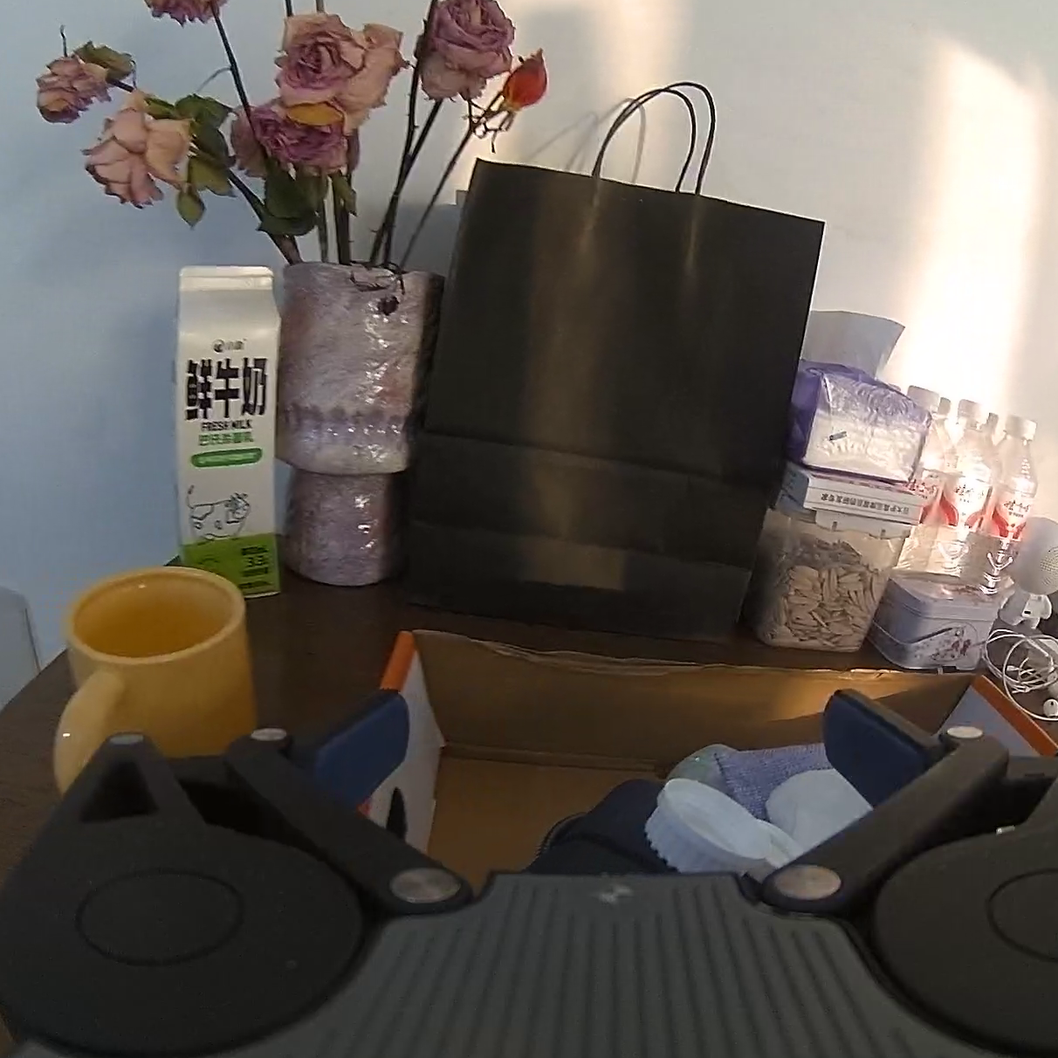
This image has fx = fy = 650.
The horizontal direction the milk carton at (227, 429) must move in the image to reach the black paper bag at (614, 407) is right.
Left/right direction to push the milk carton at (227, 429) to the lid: right.
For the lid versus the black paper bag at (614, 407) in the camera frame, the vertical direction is down.
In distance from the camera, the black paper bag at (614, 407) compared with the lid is farther.
